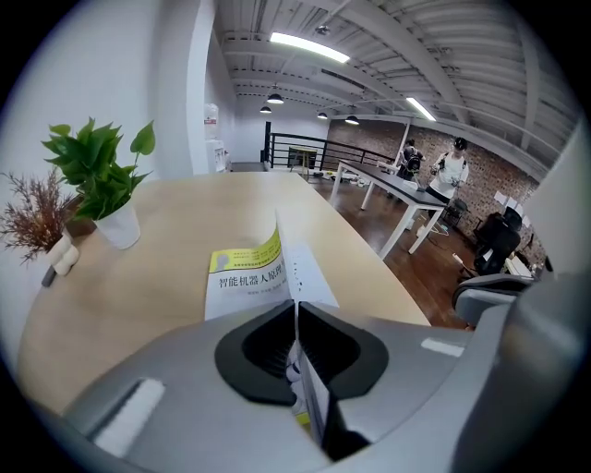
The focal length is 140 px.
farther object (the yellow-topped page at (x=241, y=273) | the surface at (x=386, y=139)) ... surface at (x=386, y=139)
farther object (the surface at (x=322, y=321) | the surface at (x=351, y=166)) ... surface at (x=351, y=166)
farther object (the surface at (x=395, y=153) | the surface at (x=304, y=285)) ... surface at (x=395, y=153)
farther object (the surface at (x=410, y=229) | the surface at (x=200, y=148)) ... surface at (x=410, y=229)
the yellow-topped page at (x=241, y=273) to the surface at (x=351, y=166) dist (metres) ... 1.71
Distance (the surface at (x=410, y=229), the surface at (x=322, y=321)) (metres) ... 2.81
